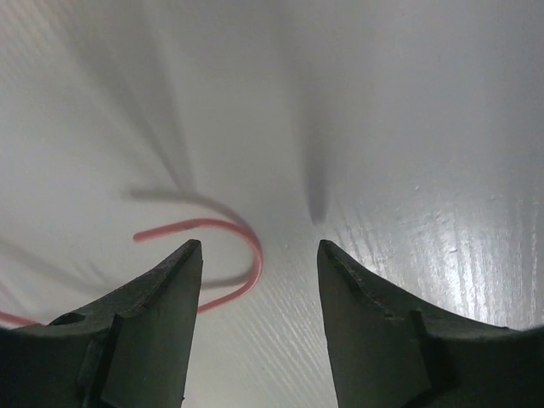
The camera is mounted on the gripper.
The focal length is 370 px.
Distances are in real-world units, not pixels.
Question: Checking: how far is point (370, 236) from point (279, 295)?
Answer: Somewhere around 0.056 m.

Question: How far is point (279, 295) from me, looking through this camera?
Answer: Looks like 0.182 m.

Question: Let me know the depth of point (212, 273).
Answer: The depth is 0.177 m.

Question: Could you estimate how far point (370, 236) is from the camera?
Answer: Its depth is about 0.156 m.

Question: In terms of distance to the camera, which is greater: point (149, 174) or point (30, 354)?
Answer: Point (149, 174) is more distant.

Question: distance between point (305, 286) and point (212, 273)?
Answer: That's roughly 0.046 m.

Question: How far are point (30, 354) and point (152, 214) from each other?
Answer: They're about 0.120 m apart.

